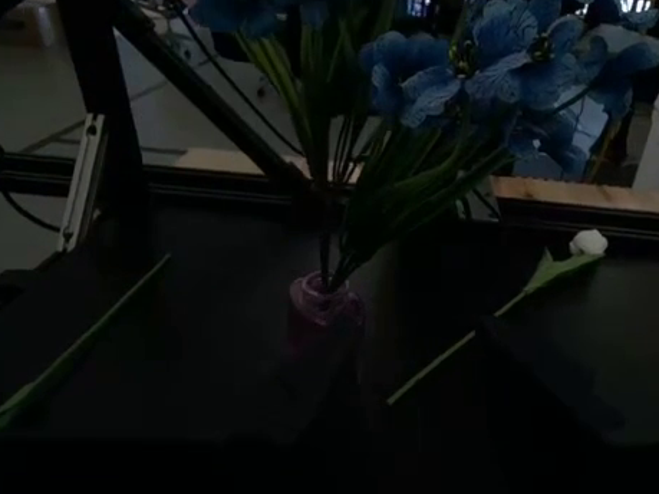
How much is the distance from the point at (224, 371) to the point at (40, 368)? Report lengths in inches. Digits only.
5.2
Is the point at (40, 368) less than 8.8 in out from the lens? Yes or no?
No.
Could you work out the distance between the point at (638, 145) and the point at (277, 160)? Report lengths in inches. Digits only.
130.7
